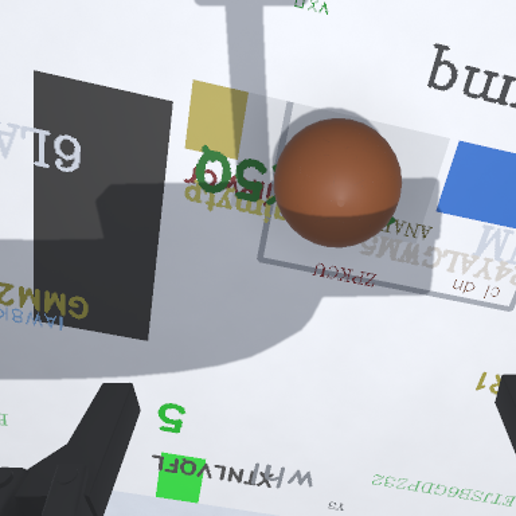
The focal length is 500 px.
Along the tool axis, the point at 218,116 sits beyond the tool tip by 18.1 centimeters.
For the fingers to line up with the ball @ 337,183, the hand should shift 1.1 centimeters right.
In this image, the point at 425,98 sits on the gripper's right.
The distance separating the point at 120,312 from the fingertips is 22.8 centimeters.
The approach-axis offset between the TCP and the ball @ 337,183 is 11.2 centimeters.
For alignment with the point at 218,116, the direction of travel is left.
